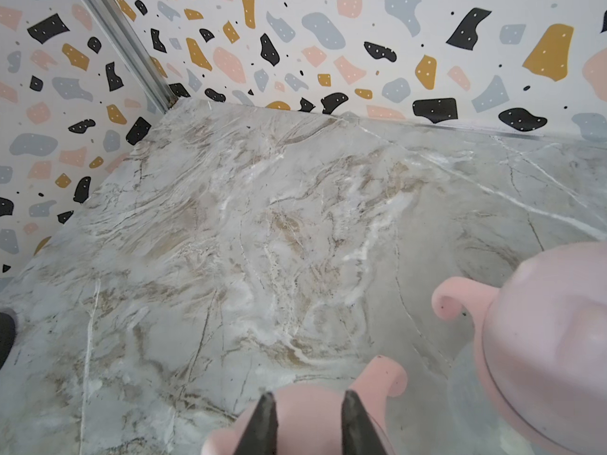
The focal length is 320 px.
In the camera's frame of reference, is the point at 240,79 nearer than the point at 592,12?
No

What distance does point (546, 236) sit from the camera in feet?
0.948

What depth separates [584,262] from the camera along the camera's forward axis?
10.3 cm

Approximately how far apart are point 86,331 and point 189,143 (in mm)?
298

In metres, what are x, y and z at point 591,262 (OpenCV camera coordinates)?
(0.095, 0.011, 0.101)

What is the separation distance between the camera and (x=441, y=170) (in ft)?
1.193

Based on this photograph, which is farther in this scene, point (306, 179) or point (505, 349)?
point (306, 179)

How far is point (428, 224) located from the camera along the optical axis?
12.94 inches

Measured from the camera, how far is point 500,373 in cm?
12.2

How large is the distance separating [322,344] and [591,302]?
22.4cm

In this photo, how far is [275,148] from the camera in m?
0.467

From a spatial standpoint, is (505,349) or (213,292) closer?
(505,349)

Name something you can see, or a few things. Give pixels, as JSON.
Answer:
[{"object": "small clear plastic baby bottle", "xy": [309, 418]}]

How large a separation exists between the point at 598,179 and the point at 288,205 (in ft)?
1.065

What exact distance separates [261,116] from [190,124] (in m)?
0.140

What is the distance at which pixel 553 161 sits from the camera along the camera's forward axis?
33.0 cm

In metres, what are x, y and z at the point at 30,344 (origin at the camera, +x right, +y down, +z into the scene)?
(-0.331, 0.133, 0.390)

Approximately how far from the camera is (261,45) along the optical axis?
0.472 m
